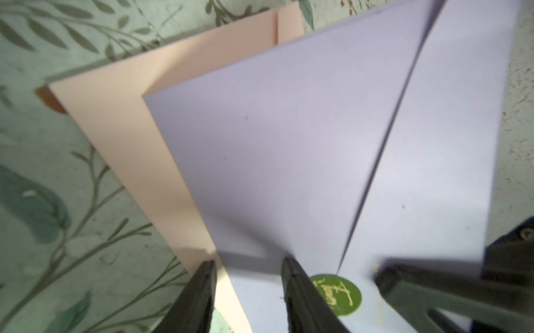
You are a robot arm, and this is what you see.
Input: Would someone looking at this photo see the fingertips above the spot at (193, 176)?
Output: no
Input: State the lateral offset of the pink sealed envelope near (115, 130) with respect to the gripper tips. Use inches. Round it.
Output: 2 in to the left
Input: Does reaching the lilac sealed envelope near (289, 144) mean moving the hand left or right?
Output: right
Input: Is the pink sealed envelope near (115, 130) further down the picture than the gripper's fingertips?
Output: no
